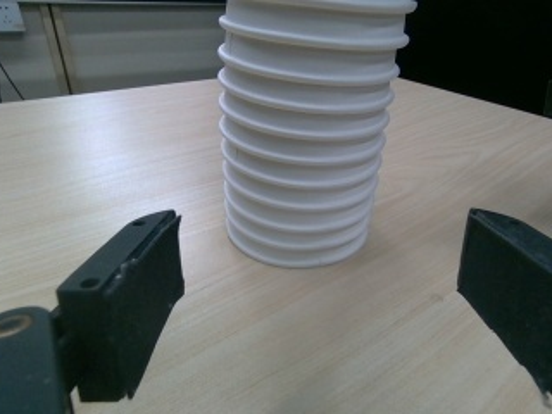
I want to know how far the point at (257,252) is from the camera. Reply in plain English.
The point at (257,252) sits 8 inches from the camera.

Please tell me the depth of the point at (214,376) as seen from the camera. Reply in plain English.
The point at (214,376) appears at a camera distance of 6 inches.

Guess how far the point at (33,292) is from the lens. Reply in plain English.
The depth at the point at (33,292) is 7 inches.

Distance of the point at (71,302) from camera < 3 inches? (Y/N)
Y

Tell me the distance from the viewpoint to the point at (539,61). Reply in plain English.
From where the picture was taken, the point at (539,61) is about 26 inches away.

